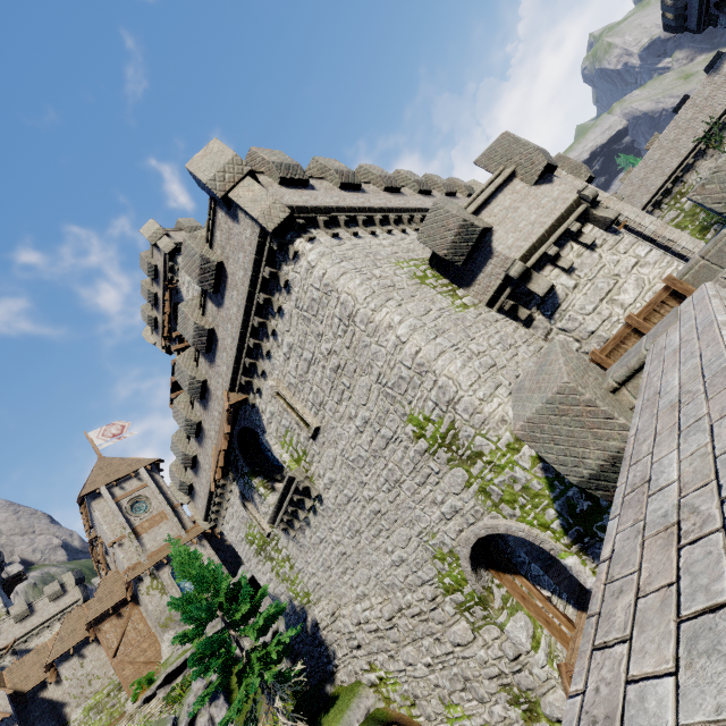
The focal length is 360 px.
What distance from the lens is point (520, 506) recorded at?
8656 millimetres

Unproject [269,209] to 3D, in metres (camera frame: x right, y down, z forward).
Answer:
(-2.75, -4.52, 10.66)

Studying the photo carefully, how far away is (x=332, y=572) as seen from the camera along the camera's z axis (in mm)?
15242

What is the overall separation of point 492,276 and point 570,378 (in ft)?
22.8

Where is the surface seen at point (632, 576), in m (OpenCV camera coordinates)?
(1.23, 0.97, 1.65)

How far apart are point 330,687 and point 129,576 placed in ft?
73.1

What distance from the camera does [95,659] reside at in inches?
1177

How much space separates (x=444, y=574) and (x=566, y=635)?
3495 mm

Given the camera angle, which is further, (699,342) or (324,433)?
(324,433)

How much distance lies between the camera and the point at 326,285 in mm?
10492

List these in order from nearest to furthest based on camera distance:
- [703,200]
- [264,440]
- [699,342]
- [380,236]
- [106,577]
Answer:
[699,342], [703,200], [380,236], [264,440], [106,577]

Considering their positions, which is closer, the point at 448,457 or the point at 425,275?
the point at 448,457

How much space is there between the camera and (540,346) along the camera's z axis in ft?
36.9

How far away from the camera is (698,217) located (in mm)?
30172

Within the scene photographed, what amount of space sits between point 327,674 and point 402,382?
15754 mm

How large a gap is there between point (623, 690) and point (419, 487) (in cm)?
969

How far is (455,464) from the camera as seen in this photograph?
9492 mm

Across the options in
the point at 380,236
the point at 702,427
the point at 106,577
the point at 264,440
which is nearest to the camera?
the point at 702,427

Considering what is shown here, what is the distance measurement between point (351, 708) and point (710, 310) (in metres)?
17.4

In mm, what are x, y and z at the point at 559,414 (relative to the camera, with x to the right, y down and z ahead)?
(3063, 803, 5648)

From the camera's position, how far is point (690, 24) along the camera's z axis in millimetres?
31062

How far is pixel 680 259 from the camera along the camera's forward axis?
39.0ft
